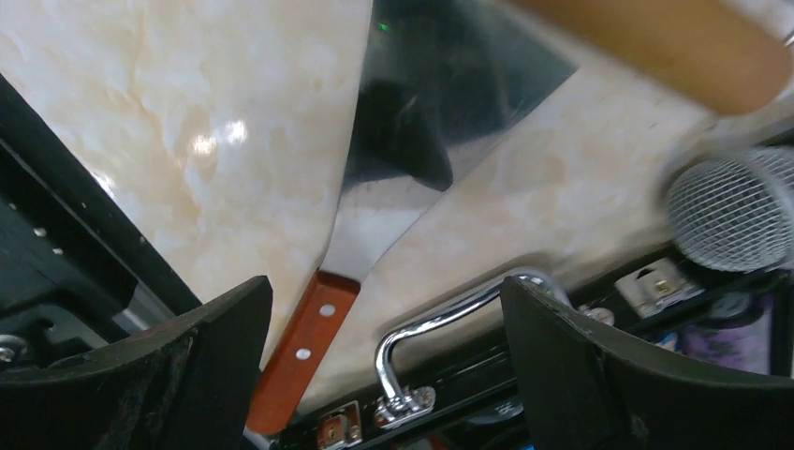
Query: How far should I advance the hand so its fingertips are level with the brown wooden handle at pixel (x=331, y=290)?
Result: 0.8 in.
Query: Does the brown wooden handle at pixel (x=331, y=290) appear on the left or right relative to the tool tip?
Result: Left.
